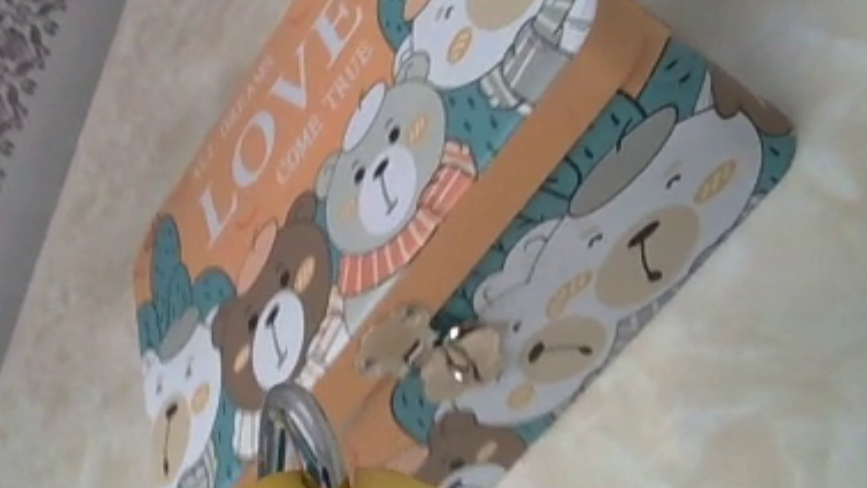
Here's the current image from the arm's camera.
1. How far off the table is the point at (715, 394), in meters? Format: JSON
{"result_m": 0.000}
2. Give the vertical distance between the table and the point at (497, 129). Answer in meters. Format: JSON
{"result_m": 0.073}
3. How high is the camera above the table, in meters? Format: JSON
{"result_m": 0.182}
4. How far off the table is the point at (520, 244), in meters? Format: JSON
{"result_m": 0.050}
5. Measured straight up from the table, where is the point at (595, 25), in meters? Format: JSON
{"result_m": 0.071}
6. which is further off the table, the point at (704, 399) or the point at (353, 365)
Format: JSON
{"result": "point at (353, 365)"}
